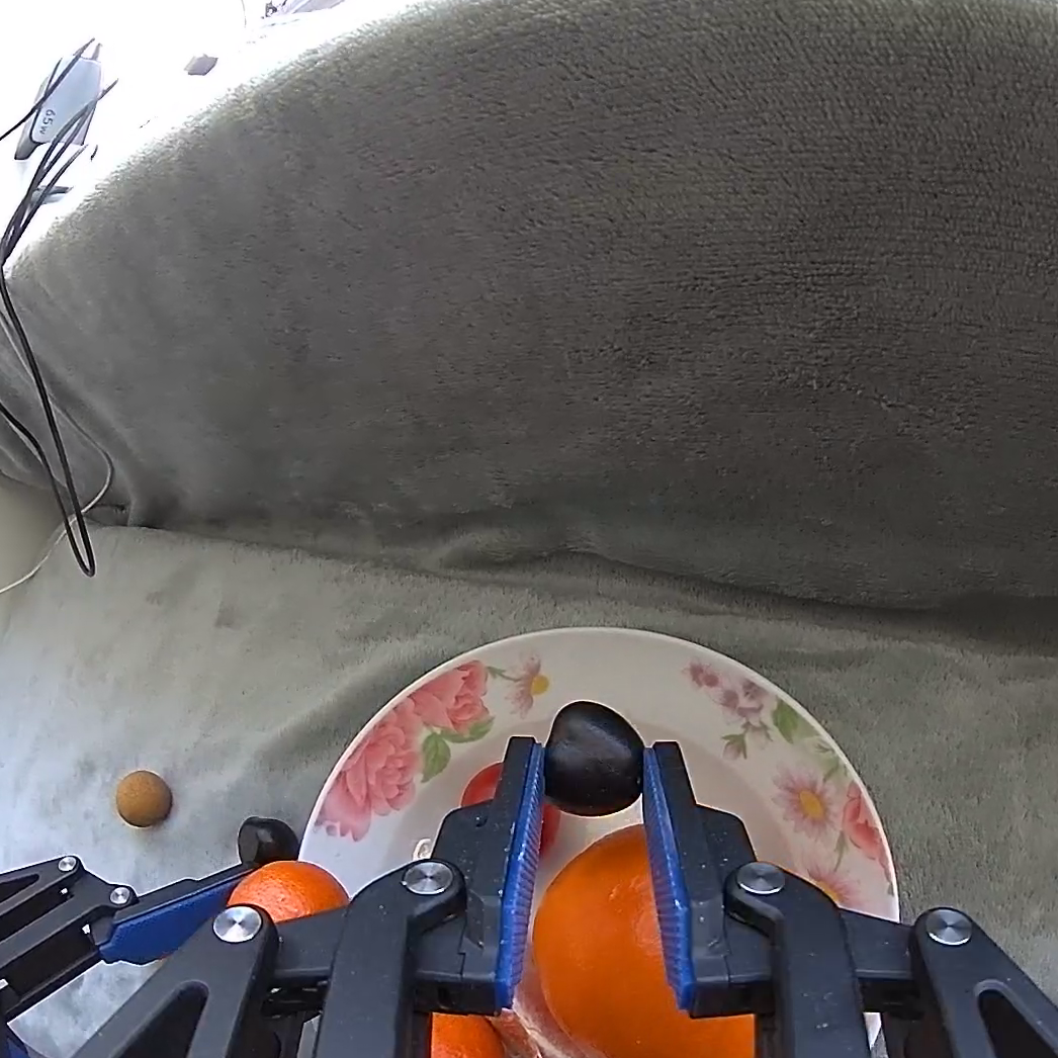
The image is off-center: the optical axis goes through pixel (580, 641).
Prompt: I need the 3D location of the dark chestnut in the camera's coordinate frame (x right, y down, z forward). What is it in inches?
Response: (0.1, 1.2, 4.5)

